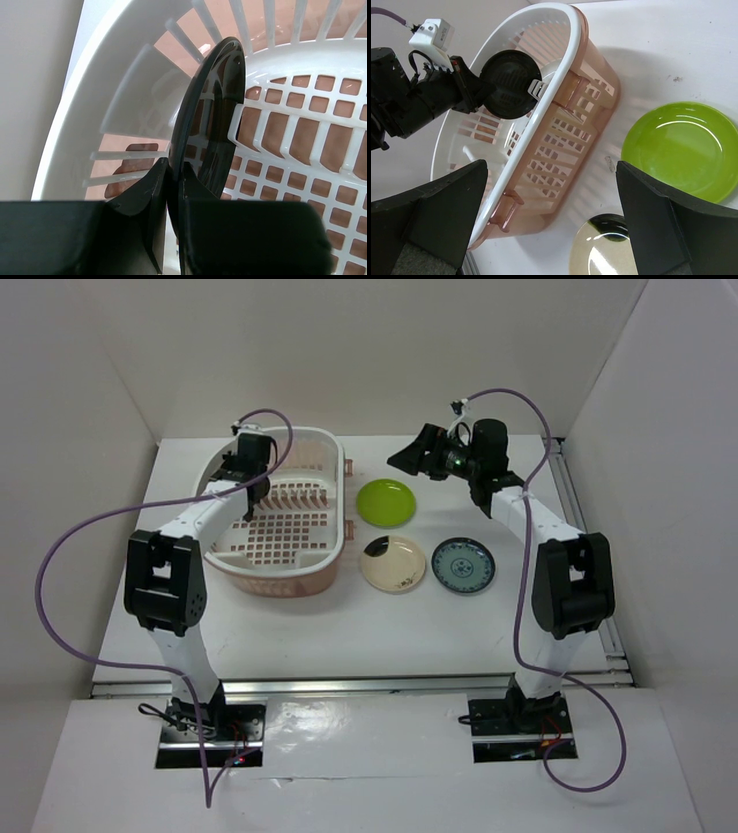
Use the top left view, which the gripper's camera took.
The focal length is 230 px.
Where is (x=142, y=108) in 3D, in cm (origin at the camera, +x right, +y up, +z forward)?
(-3.6, 2.7, 20.0)

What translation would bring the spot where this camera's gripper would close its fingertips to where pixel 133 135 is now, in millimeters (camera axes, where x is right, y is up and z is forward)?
(-40, 20, 56)

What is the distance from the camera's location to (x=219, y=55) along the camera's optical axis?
0.427 feet

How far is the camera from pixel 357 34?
20.2 cm

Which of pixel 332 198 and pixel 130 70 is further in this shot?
pixel 332 198

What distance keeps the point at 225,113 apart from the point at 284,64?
101 millimetres

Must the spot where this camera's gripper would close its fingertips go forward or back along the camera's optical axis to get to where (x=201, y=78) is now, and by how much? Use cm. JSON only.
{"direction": "back", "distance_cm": 3.8}

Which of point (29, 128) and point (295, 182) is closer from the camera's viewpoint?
point (295, 182)

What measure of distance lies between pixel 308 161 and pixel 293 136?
28 millimetres

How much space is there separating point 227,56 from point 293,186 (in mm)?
154

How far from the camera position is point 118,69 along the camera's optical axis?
0.156 metres

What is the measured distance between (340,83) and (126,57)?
0.203 meters

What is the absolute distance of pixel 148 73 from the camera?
0.179 meters

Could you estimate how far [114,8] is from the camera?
0.431 feet

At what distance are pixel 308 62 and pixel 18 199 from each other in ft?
1.510

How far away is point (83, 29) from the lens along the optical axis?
35.5cm

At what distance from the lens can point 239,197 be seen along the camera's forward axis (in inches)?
9.69

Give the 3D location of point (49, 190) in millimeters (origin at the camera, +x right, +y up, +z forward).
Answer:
(-88, -33, 148)

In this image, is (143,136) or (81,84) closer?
(81,84)

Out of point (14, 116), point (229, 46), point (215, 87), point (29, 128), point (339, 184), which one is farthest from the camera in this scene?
point (29, 128)

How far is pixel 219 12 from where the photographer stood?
0.558 feet

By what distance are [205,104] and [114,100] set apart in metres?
0.067

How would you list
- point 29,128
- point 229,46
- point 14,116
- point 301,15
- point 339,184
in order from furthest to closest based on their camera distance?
point 29,128
point 14,116
point 339,184
point 301,15
point 229,46

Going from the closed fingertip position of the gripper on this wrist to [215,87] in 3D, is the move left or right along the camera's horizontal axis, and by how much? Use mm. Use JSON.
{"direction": "right", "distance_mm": 29}

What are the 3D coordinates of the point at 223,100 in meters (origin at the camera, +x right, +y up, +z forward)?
(0.032, 0.031, 0.180)

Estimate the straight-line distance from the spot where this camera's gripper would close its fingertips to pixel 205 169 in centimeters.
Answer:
4.3

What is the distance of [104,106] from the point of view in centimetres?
16.2
